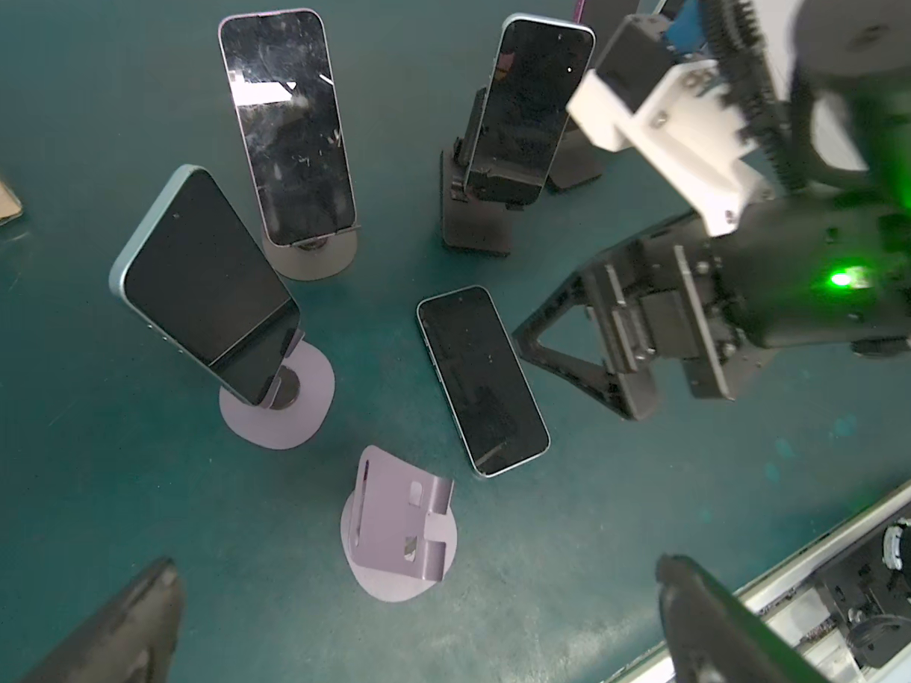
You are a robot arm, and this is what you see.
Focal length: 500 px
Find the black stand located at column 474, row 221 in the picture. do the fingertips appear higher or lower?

lower

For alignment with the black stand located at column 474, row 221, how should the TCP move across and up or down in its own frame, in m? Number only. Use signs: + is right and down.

0.061, 0.064

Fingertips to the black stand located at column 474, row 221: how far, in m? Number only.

0.417

